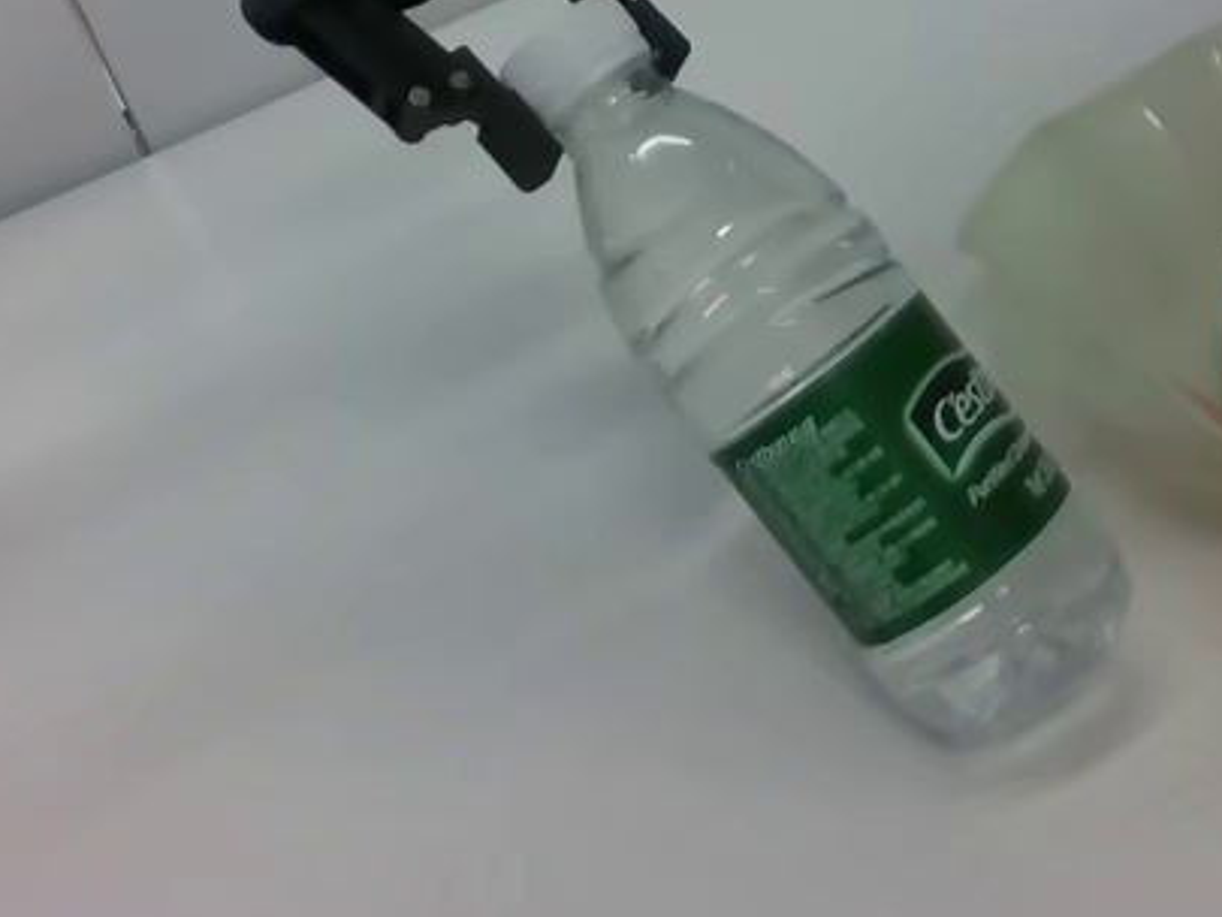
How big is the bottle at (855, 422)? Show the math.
Real size ≈ 18.5 cm
Endpoints: (558, 23), (1062, 701)
Apparent size = √((1062 - 558)² + (701 - 23)²) = 845 px
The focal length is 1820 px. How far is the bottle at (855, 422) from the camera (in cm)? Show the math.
Depth = focal length · real size / apparent size = 1820 · 18.5 / 845 = 39.8 cm
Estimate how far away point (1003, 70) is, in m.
0.714
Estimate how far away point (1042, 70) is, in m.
0.705
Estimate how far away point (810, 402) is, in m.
0.372
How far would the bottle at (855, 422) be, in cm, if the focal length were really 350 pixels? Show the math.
Depth = focal length · real size / apparent size = 350 · 18.5 / 845 = 7.7 cm
